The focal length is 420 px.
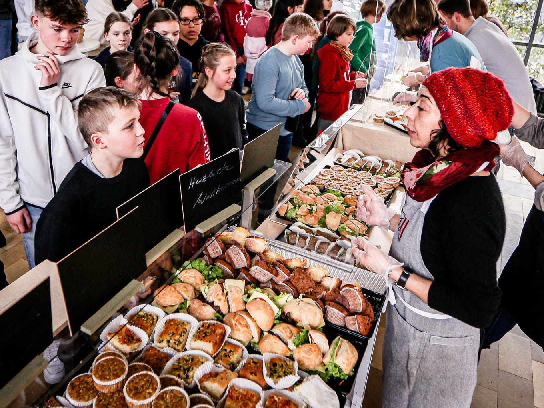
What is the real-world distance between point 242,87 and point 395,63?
257 cm

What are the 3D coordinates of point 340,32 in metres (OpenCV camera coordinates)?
(0.71, -1.76, 4.32)

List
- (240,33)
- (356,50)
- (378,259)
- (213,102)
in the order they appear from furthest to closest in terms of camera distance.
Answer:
(240,33)
(356,50)
(213,102)
(378,259)

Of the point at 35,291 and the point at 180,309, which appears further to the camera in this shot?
the point at 180,309

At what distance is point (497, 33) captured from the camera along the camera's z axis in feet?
11.7

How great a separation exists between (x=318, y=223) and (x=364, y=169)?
3.40 feet

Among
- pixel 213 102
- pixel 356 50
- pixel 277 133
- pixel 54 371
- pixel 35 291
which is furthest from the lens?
pixel 356 50

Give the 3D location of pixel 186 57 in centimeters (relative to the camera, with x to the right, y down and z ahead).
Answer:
(-80, -137, 404)

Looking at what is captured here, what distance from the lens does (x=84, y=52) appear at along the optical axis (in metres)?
3.50

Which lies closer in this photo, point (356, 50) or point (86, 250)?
point (86, 250)

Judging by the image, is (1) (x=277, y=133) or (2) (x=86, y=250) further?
(1) (x=277, y=133)

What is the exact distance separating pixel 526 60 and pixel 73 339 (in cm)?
989

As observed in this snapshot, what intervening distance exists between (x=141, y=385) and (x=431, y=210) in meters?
1.12

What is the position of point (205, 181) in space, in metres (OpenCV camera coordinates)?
(-0.25, -0.08, 1.63)

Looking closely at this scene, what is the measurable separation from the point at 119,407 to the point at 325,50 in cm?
395

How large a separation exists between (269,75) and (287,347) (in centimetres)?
244

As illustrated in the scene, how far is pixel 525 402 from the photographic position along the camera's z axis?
2.49 metres

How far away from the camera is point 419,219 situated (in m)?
1.55

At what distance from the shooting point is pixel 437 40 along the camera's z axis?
3279mm

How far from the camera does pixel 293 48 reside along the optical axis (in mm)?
3426

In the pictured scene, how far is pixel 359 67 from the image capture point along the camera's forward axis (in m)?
5.20

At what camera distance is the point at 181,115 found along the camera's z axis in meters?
2.29

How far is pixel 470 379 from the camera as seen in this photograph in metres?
1.69
